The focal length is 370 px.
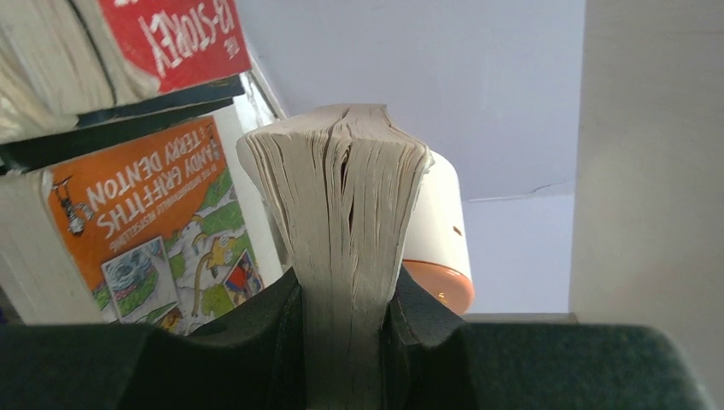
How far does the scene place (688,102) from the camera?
0.480 ft

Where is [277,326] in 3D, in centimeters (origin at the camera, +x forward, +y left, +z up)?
(7.4, 1.8, -2.3)

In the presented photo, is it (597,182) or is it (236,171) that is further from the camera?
(236,171)

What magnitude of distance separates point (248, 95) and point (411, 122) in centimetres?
25.4

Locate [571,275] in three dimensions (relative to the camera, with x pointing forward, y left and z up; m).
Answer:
(0.315, -0.176, -0.056)

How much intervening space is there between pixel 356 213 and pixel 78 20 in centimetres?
8.6

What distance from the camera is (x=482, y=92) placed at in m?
0.530

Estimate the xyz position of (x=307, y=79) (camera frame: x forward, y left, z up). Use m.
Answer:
(0.526, 0.082, 0.185)

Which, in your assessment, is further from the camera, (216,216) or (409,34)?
(409,34)

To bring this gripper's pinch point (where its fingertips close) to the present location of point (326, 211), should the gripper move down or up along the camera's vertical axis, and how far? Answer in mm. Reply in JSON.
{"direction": "up", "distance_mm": 18}

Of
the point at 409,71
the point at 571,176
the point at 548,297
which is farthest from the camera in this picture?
the point at 571,176

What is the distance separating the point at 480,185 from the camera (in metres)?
0.716

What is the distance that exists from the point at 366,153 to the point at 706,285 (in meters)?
0.152

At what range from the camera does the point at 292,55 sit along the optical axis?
0.493 m

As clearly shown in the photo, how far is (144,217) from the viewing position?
0.178m

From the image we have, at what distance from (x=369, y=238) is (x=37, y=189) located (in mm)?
123

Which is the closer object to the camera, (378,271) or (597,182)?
(378,271)

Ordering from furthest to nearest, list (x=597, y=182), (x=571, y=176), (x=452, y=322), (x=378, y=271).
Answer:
(x=571, y=176) > (x=597, y=182) > (x=378, y=271) > (x=452, y=322)

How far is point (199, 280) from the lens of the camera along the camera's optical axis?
8.43 inches

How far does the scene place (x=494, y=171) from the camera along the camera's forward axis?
67.7 cm

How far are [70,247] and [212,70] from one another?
0.296ft

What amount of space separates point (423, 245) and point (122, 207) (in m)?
0.292

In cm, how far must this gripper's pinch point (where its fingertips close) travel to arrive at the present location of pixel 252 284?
15.0

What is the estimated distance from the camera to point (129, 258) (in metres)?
0.167

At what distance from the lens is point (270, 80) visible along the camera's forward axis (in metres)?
0.526

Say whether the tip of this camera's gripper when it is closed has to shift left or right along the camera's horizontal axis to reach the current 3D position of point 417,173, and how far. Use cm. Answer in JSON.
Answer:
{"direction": "right", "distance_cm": 2.0}

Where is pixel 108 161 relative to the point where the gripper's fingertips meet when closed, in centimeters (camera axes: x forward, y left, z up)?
(1.0, 10.4, 3.9)
